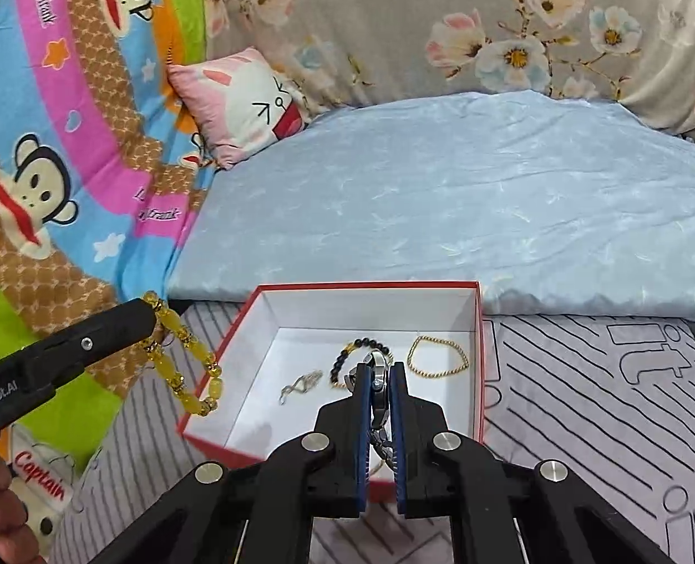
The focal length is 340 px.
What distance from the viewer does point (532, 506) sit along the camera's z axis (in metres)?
0.055

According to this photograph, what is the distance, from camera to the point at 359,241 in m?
0.441

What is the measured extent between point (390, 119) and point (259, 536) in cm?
96.1

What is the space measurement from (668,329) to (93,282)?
778 mm

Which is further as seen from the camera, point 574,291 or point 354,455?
point 574,291

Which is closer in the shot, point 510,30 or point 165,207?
point 165,207

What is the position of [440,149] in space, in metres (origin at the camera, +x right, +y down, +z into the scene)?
(0.184, -0.273, 0.648)

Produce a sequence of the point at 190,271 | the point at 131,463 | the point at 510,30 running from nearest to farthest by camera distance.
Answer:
the point at 131,463 → the point at 190,271 → the point at 510,30

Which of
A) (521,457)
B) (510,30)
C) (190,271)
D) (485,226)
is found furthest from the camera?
(510,30)

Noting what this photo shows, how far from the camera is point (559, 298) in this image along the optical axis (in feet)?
0.981

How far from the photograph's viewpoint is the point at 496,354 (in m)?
0.301

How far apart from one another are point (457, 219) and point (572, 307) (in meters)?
0.195

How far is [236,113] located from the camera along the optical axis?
81.5 centimetres

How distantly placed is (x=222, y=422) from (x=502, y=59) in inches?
41.69

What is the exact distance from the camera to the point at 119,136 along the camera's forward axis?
556mm

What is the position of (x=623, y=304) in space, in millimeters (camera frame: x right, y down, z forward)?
(284, 22, 272)

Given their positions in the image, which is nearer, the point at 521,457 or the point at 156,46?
the point at 521,457

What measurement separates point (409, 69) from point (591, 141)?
0.561 metres

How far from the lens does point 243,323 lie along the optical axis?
13.33 inches

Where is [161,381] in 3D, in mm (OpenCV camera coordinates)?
(-235, 121, 373)

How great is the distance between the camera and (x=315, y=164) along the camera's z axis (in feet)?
2.298

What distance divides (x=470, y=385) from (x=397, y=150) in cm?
54.1

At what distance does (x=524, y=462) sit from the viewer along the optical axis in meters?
0.213
